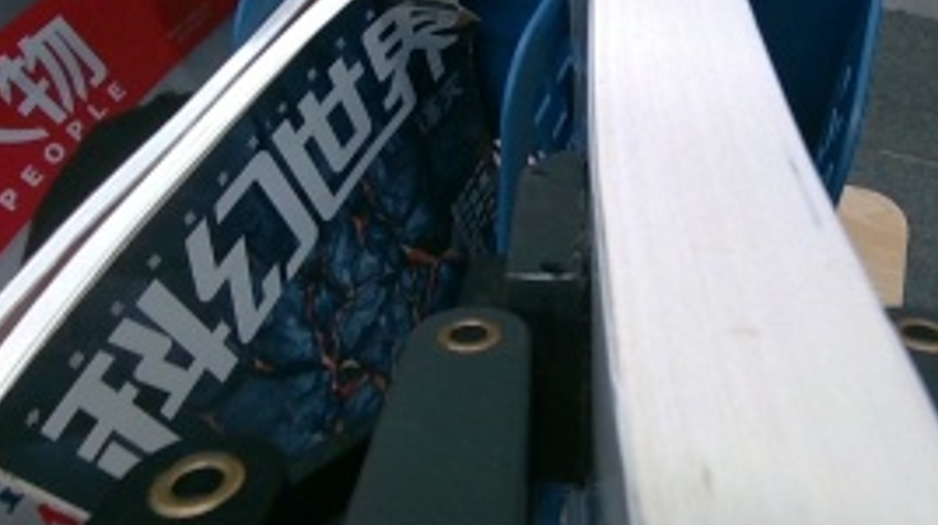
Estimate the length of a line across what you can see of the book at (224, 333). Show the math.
Physical size ≈ 18.4 cm
Endpoints: (68, 509), (471, 57)
Apparent size = sqrt((471 - 68)^2 + (509 - 57)^2) = 606 px
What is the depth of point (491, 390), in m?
0.068
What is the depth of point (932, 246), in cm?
115.6
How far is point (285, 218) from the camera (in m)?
0.218
